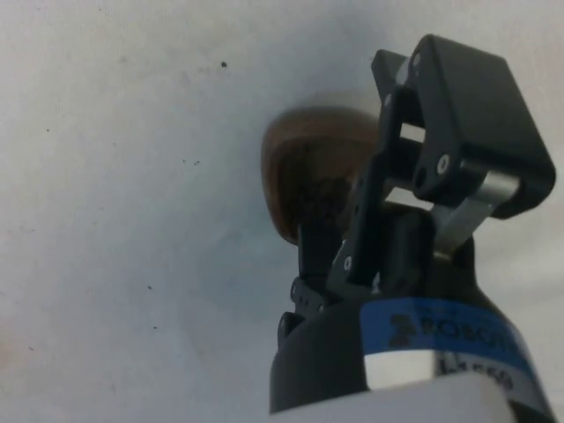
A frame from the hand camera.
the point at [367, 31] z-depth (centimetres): 24.9
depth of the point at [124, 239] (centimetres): 34.3
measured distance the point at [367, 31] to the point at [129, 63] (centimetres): 11.3
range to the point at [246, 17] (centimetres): 24.3
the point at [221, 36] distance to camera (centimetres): 24.9
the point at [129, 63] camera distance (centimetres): 25.7
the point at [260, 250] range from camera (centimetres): 35.5
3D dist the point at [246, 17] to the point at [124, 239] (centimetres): 16.7
